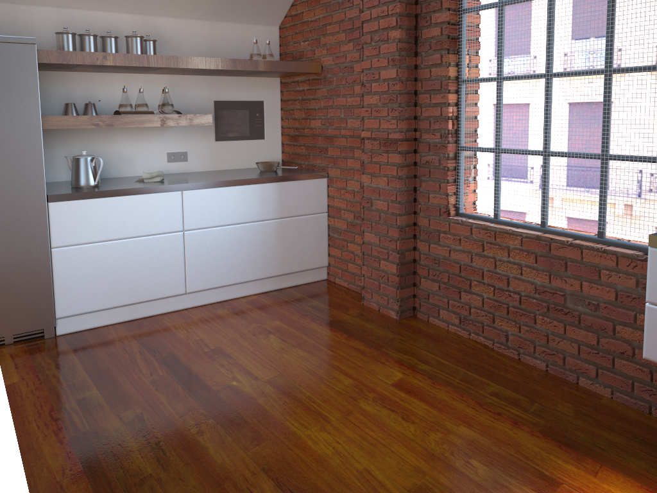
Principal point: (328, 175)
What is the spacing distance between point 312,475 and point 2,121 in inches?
98.0

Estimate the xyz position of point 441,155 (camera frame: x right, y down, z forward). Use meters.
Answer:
(0.68, -0.12, 3.41)

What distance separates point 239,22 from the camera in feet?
15.2

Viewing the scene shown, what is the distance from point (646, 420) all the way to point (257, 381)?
5.78 ft

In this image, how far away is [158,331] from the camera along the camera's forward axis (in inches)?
137

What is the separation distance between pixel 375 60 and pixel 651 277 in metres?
2.11

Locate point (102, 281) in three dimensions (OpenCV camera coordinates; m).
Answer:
(-1.41, 0.66, 3.53)

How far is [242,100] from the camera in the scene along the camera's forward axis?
186 inches

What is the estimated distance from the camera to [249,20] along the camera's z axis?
4.67 meters

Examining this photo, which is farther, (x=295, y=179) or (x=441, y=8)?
(x=295, y=179)

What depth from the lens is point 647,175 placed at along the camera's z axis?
18.8 ft

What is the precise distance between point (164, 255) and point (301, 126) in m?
1.60

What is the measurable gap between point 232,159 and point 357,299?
160 centimetres

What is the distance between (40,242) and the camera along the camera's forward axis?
3.30 m

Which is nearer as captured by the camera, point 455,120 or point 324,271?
point 455,120

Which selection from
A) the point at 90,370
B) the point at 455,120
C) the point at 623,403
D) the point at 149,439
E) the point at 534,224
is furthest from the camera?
the point at 455,120

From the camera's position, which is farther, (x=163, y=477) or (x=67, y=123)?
(x=67, y=123)

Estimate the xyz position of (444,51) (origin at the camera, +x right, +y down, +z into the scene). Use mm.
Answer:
(683, -729, 3328)

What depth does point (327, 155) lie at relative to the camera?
174 inches

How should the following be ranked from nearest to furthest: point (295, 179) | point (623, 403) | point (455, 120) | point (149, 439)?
point (149, 439), point (623, 403), point (455, 120), point (295, 179)

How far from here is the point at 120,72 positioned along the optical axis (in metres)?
4.06

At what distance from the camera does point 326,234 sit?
4.46 m

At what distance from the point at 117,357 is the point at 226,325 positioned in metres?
0.69
